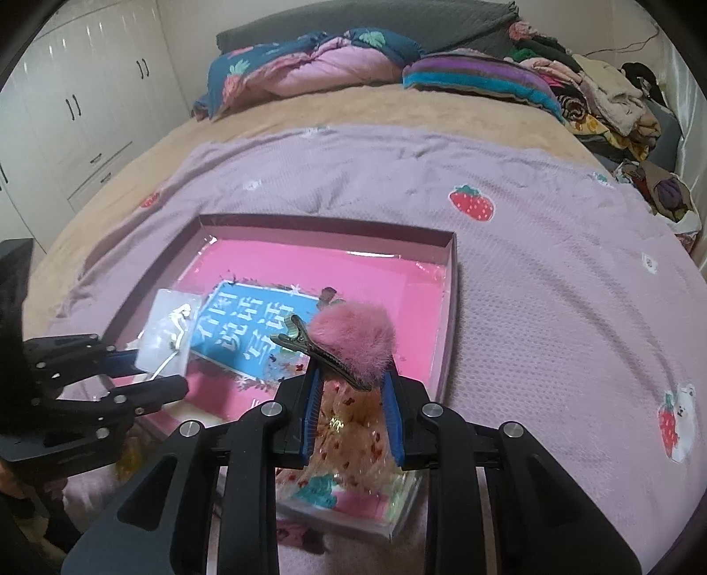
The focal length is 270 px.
How far is the fluffy pink pompom hair clip at pixel [353, 339] to the spot at [252, 281]? Use centimetres. No need to be exact. Spell it out.
Answer:
eighteen centimetres
What's the range from the camera to the spot at [418, 194]? Use centimetres. No need to be exact. Spell it out.
Answer:
thirty centimetres
Tell me the distance from the camera to the fluffy pink pompom hair clip at pixel [353, 339]. Use centimetres. No need to be exact. Spell it out.
Answer:
ten centimetres
Say the depth of the spot at [354, 312]. Use centimetres. No need to be exact. Spell it out.
Answer:
eleven centimetres
depth of the spot at [142, 160]
Use centimetres. No need to be exact. Spell it out.
Answer:
eighty-seven centimetres
how far away is the spot at [380, 356] from the camera in this shot
Use centimetres. No need to be exact. Spell it out.
Answer:
ten centimetres
Distance from camera: which is greater, the spot at [252, 281] or the spot at [539, 102]?
Answer:
the spot at [539, 102]
